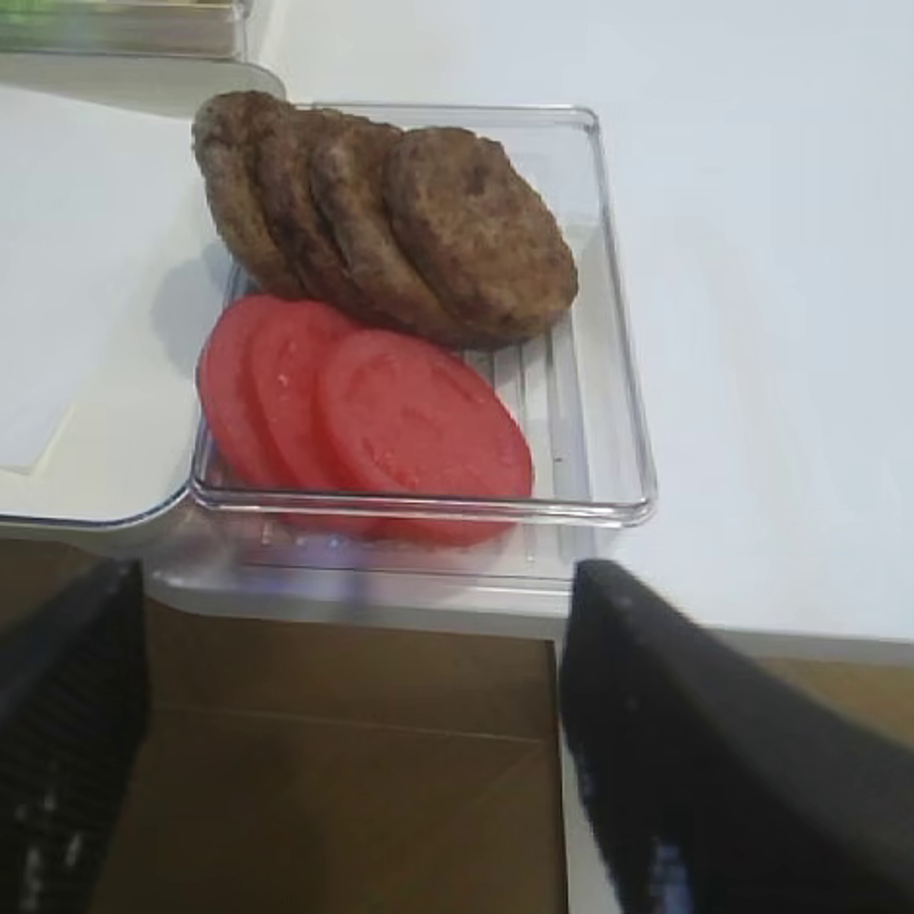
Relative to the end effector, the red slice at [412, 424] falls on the right.
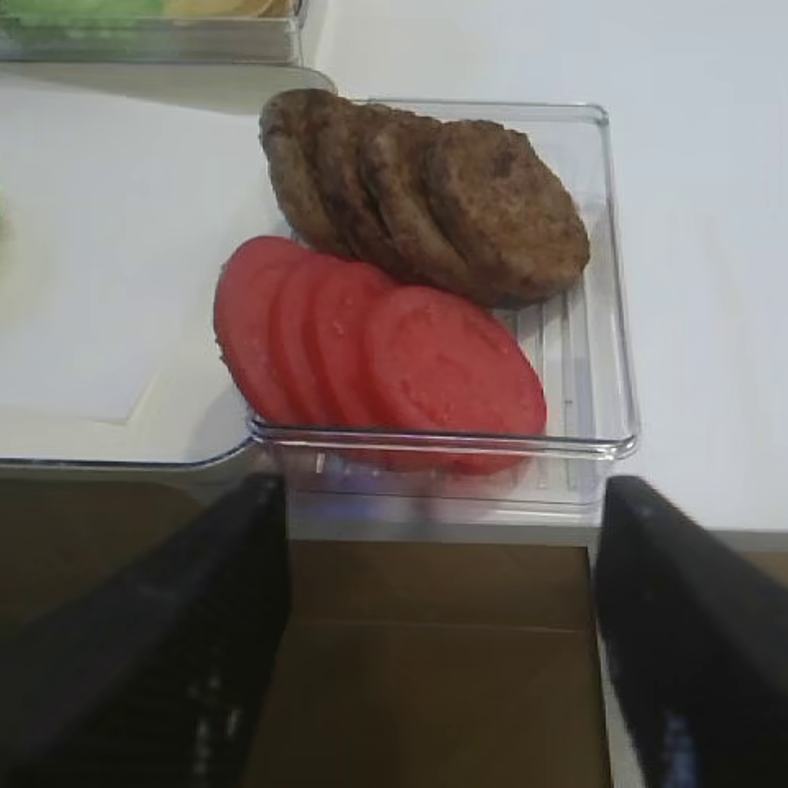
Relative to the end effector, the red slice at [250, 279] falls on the left.
